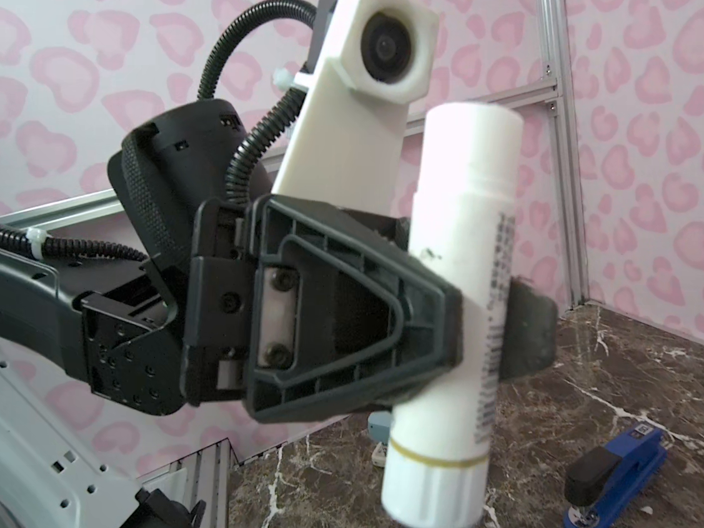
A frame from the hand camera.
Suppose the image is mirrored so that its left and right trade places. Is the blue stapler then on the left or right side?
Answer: Left.
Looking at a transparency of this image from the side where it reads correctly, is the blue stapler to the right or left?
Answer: Right.
